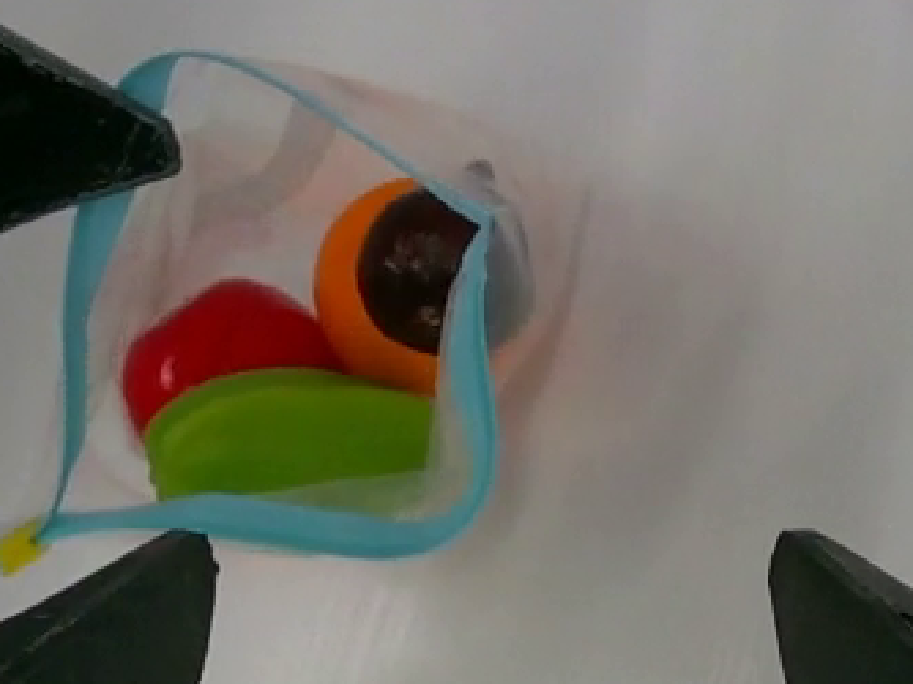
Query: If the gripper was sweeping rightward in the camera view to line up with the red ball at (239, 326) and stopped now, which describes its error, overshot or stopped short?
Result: overshot
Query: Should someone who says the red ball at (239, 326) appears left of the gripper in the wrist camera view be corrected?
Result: no
